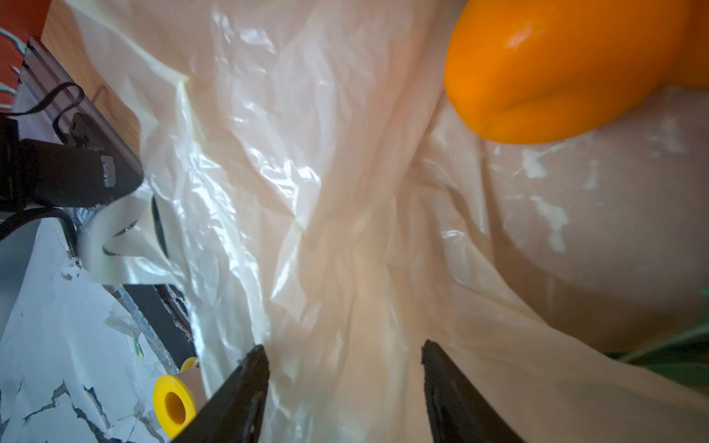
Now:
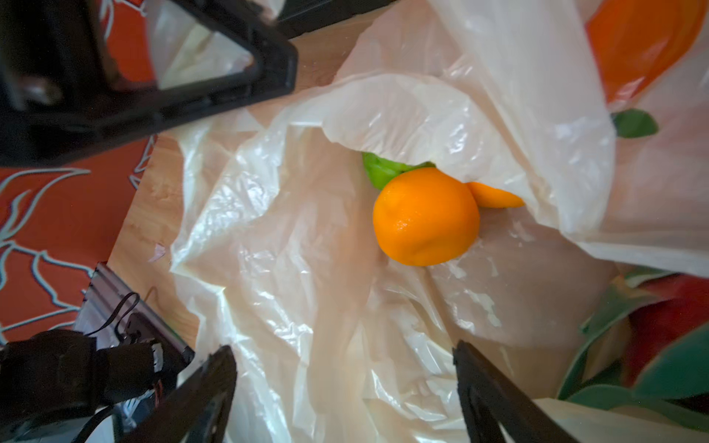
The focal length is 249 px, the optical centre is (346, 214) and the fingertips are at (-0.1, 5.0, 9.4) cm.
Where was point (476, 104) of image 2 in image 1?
out of view
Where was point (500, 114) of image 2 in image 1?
out of view
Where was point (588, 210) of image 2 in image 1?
out of view
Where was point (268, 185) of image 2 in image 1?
out of view
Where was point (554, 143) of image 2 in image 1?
out of view
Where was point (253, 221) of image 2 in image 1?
out of view
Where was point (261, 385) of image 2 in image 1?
[231, 232]
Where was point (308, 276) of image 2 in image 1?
[329, 92]
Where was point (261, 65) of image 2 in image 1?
out of view
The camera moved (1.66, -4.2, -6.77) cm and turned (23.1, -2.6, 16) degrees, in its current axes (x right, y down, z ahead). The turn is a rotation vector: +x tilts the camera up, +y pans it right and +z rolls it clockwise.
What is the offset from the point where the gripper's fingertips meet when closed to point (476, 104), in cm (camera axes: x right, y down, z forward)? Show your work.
In image 1: out of view, so can't triangulate
Estimated depth: about 8.9 cm
Right of the camera: about 4.6 cm
Down from the camera: about -3.7 cm
From the fingertips = (right, down, depth) - fingertips = (4.6, -3.7, 8.9) - (-0.1, 5.0, 9.4) = (4.7, -8.7, -0.5) cm
Between the fingers? no
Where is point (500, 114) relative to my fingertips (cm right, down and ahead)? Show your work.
In image 1: out of view, so can't triangulate
Estimated depth: about 8.8 cm
Right of the camera: about 5.4 cm
Down from the camera: about -3.3 cm
From the fingertips = (right, down, depth) - fingertips = (5.4, -3.3, 8.8) - (-0.1, 5.0, 9.4) = (5.5, -8.3, -0.6) cm
Between the fingers? no
